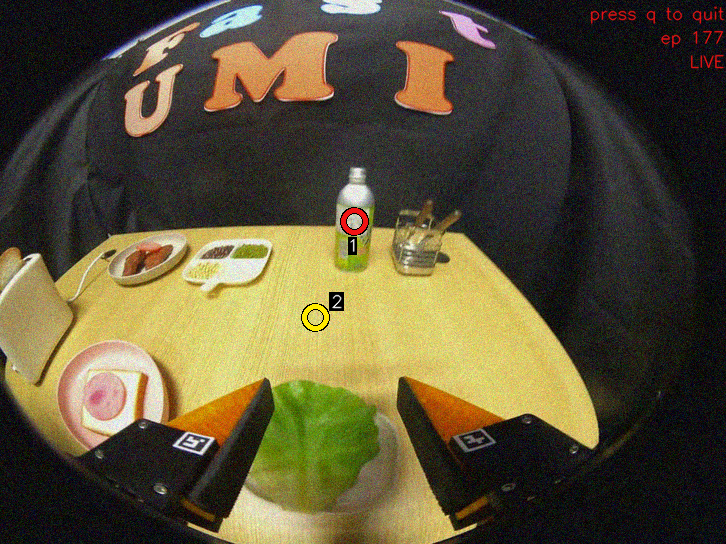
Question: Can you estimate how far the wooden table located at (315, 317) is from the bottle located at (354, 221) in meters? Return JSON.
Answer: {"value_m": 0.179}

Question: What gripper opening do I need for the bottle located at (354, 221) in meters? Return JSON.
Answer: {"value_m": 0.060}

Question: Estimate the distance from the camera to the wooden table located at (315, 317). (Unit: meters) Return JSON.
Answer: {"value_m": 0.336}

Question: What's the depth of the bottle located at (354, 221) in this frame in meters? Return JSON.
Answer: {"value_m": 0.374}

